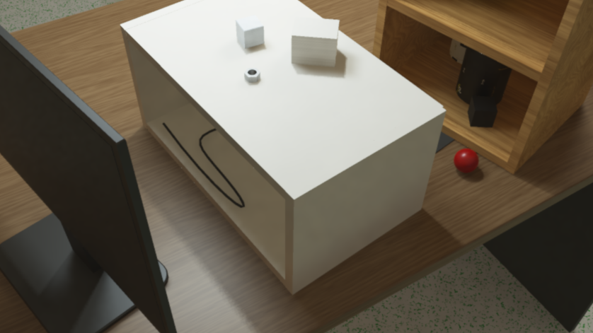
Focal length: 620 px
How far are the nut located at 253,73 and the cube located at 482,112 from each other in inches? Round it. Roughly 16 inches.
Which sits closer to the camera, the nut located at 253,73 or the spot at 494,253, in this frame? The nut located at 253,73.
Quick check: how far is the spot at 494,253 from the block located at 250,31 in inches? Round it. Roughly 53 inches.
